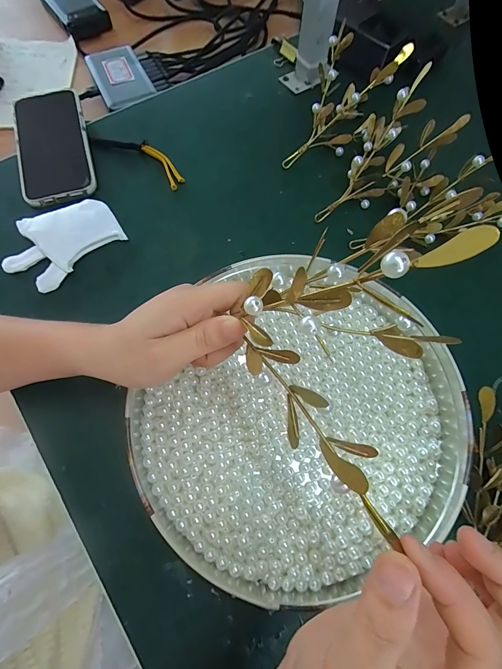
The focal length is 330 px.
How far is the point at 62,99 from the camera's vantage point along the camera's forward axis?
40.8 cm

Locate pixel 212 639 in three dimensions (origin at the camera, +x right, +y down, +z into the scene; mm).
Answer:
(-29, 228, 247)

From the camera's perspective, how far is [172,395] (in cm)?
29.1

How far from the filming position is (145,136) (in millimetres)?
412

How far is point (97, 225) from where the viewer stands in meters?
0.360

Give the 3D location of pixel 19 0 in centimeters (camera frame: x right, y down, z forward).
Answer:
(-39.5, -57.1, 56.3)

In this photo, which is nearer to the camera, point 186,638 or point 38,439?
point 186,638

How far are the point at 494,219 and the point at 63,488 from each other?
0.477 meters

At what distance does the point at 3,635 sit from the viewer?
0.215 metres

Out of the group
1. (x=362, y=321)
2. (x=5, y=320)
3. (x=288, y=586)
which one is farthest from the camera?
(x=362, y=321)

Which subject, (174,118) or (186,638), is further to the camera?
(174,118)

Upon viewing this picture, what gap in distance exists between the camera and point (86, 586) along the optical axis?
0.292 m

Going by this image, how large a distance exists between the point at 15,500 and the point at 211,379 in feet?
0.784

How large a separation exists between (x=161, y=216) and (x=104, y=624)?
410 mm

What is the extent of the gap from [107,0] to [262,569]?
0.873 metres

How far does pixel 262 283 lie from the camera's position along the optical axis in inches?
7.04

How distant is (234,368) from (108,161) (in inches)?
11.90

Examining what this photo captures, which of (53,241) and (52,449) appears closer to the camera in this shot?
(52,449)

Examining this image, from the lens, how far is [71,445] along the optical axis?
0.291 meters

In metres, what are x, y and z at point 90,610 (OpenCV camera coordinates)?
(-0.140, 0.241, 0.288)

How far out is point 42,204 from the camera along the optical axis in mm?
376

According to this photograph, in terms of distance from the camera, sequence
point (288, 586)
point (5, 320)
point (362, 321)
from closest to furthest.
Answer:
point (288, 586), point (5, 320), point (362, 321)

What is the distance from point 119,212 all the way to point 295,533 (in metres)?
0.366
